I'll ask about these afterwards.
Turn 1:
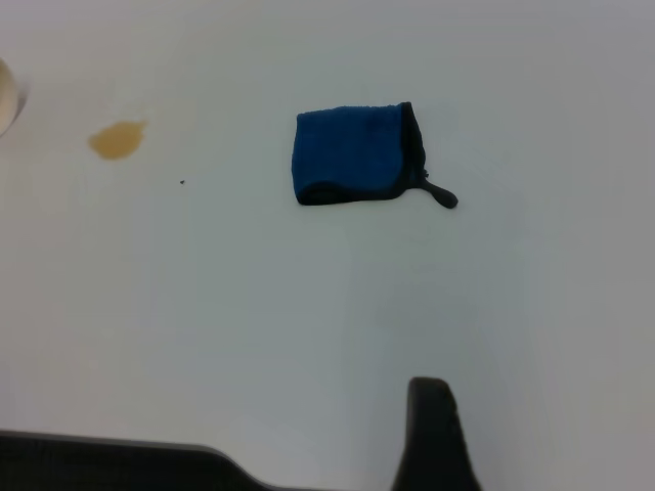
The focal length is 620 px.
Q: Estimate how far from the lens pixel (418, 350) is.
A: 0.502 m
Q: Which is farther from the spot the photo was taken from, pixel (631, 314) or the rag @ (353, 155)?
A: The rag @ (353, 155)
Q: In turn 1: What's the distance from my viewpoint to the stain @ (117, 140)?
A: 0.634 m
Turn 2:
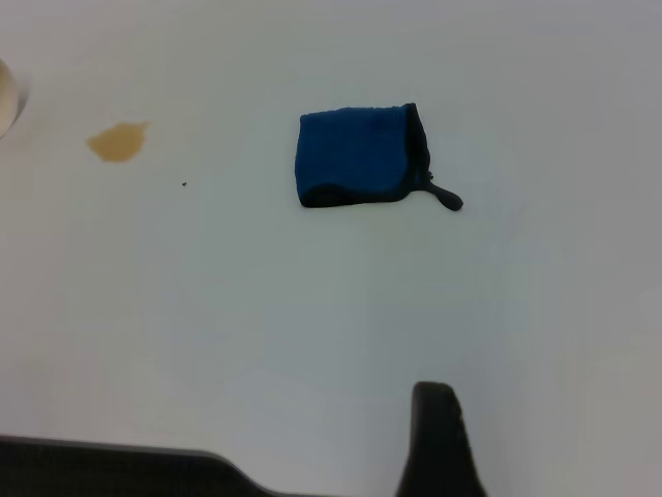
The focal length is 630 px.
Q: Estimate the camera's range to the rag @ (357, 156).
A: 0.592 m
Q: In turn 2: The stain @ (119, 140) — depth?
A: 0.635 m
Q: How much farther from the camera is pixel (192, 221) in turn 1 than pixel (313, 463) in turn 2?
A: 0.115 m
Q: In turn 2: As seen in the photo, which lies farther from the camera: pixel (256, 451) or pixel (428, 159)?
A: Pixel (428, 159)
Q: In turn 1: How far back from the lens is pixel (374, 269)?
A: 0.542 m
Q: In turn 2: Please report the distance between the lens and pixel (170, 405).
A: 0.492 m
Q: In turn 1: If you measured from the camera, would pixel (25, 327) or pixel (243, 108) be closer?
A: Pixel (25, 327)
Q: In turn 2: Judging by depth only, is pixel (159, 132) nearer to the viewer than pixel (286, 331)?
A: Nope
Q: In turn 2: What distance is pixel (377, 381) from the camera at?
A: 0.492 m
